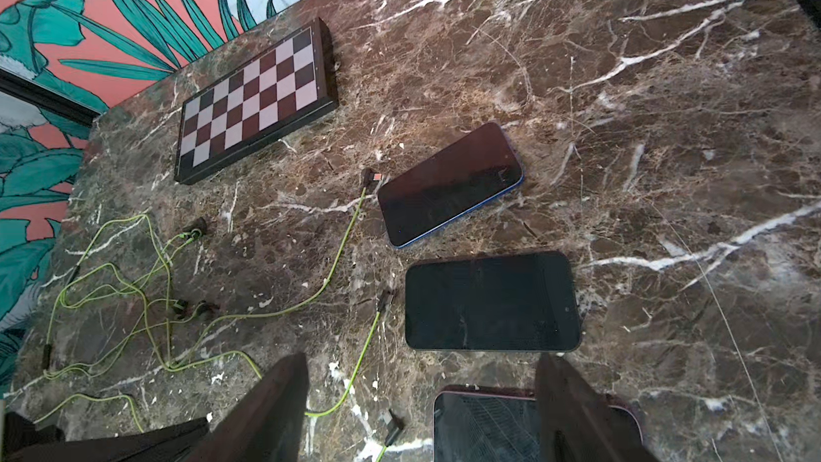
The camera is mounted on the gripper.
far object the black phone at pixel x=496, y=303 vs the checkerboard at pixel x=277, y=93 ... checkerboard
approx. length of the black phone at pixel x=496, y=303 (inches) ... 6
